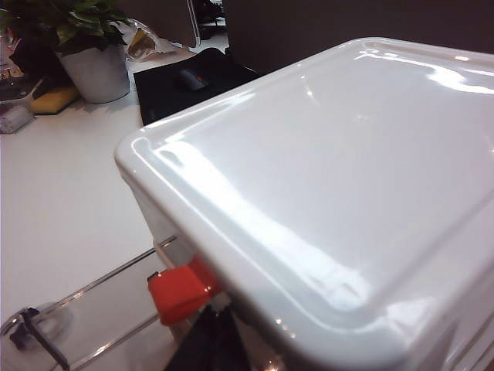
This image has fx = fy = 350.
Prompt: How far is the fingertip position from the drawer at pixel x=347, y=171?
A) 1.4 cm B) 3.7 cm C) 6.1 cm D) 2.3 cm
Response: C

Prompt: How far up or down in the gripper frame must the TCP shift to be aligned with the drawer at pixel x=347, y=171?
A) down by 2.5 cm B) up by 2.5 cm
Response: B

